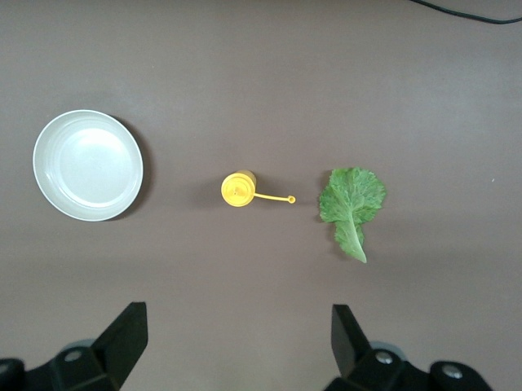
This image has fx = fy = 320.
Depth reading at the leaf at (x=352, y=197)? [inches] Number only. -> 22.2
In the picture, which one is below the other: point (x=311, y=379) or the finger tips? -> point (x=311, y=379)
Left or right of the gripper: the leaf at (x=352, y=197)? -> right
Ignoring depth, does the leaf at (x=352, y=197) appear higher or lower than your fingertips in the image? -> higher
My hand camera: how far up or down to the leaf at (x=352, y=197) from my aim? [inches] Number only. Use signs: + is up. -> 0.5
